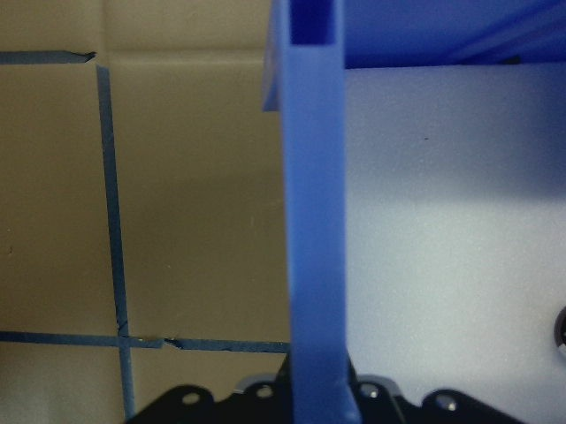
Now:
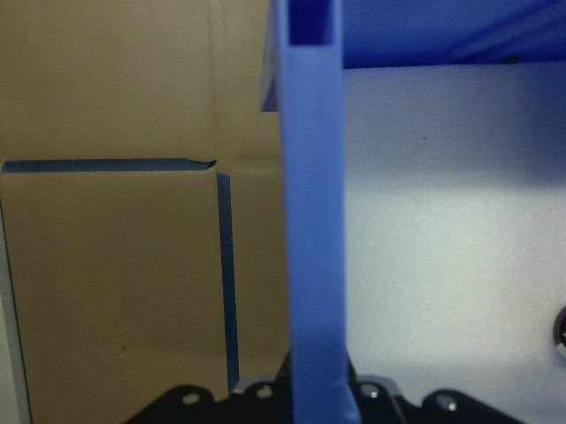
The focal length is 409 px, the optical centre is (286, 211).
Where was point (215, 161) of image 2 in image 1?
[94, 52]
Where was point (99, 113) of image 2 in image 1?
out of view
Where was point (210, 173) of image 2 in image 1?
[88, 66]
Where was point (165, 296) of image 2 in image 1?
[49, 194]
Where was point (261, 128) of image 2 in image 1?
[138, 19]
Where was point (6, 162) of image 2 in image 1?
out of view
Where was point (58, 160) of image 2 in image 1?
out of view
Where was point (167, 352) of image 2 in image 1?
[52, 252]
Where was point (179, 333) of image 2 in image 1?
[63, 233]
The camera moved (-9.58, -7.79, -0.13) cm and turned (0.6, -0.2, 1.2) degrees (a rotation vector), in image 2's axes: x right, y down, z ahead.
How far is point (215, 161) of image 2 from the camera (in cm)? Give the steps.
Same point in image 1: (94, 52)
Lens distortion: small
Without the rotation = (94, 52) rotated by (-0.6, 0.2, -1.2) degrees = (93, 61)
Shift in x = 93 - 215 = -122 px
Pixels from centre = 93 - 286 = -193 px
Depth = (focal length · move right - pixels from centre · move ahead) / shift = (409 · (-9.58) - (-193) · (-0.13)) / (-122) = (-3918.22 - 25.09) / (-122) = -3943.31 / (-122) = 32.3 cm
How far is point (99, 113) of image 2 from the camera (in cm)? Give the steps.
Same point in image 1: out of view, so can't triangulate
Depth by eye ≈ 32.4 cm
